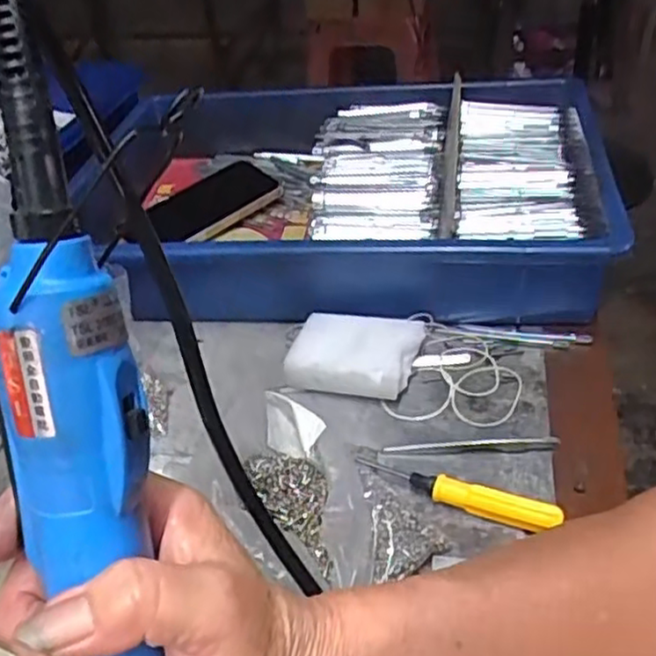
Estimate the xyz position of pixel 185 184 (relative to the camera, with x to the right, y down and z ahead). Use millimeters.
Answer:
(-142, -142, 690)

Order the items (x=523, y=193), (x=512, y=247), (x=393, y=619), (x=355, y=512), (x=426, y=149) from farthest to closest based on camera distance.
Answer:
(x=426, y=149)
(x=523, y=193)
(x=512, y=247)
(x=355, y=512)
(x=393, y=619)

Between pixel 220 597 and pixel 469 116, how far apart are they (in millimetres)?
503

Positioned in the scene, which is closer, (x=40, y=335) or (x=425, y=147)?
(x=40, y=335)

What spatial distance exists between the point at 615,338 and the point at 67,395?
1.20m

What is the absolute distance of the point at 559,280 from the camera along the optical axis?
455 mm

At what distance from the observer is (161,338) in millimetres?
521

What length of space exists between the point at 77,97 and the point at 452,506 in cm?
27.8

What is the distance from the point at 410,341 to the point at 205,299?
0.15 metres

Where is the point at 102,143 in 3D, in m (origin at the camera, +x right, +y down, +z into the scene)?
(-0.078, -0.064, 0.241)

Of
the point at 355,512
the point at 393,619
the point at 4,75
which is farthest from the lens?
the point at 355,512

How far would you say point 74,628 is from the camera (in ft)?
0.62

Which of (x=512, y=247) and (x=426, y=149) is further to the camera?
(x=426, y=149)

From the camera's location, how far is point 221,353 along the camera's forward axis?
0.50m

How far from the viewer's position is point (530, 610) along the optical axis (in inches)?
10.23

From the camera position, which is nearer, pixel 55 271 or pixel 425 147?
pixel 55 271

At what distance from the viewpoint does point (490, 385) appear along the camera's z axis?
17.71 inches

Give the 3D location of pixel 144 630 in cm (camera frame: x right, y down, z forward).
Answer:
(-5.1, 8.4, 19.4)

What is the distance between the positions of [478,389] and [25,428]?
12.42 inches

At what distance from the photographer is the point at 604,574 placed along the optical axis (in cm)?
26.6

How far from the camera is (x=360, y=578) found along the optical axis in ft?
1.07

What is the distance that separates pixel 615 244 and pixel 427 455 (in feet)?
0.56

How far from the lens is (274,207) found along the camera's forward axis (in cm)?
62.6
